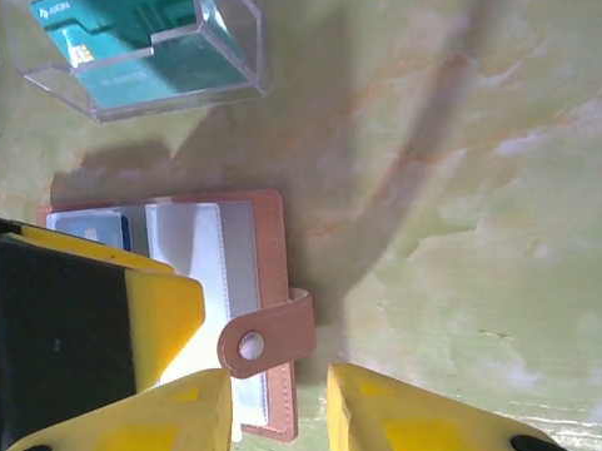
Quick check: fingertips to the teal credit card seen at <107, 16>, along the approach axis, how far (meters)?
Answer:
Around 0.143 m.
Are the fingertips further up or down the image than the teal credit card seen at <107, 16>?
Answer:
Down.
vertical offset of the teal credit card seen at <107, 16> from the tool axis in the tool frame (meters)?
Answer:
0.056 m up.
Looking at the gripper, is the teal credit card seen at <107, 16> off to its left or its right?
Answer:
Left.
